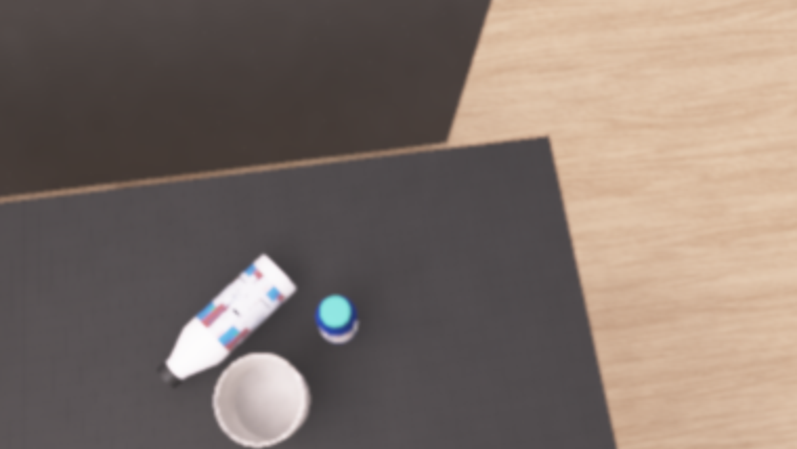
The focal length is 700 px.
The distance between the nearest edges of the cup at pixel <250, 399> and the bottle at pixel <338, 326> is 5.0 centimeters.
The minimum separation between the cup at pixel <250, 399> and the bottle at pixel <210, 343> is 2.7 centimeters.
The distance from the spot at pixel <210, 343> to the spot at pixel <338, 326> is 15.4 centimeters.
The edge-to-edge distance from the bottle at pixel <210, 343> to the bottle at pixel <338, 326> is 4.1 centimeters.
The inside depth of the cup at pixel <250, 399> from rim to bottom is 9.8 centimeters.
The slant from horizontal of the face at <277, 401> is 0 deg.
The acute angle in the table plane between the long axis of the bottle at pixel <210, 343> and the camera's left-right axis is 45 deg.
